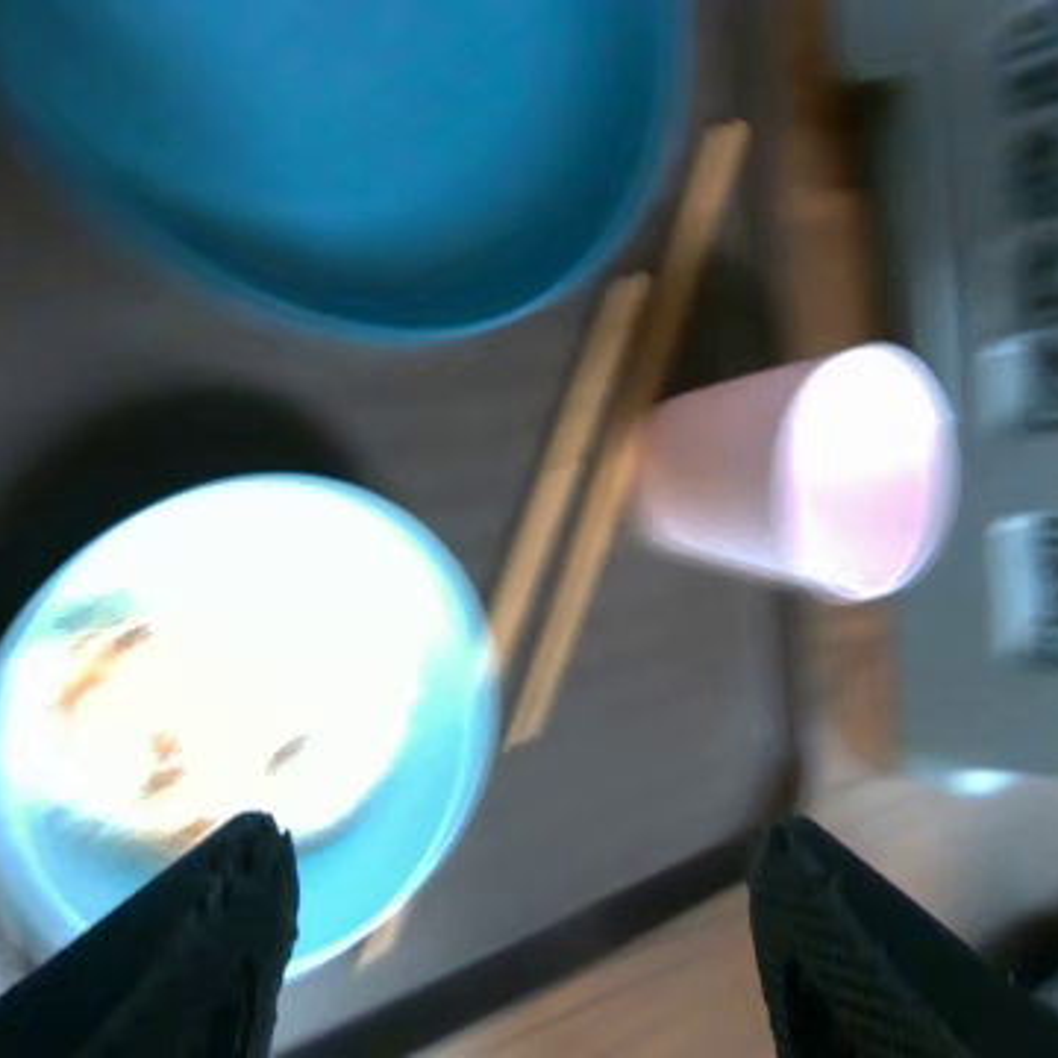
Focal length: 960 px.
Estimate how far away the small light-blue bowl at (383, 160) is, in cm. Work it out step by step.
Real span ≈ 16.0 cm
Edges: (54, 171), (659, 171)
Apparent span = 659 − 54 = 605 px
Depth = focal length × real span / apparent span = 960 × 16.0 / 605 = 25.4 cm
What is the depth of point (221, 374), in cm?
26.1
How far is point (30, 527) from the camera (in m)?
0.235
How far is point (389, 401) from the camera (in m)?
0.290
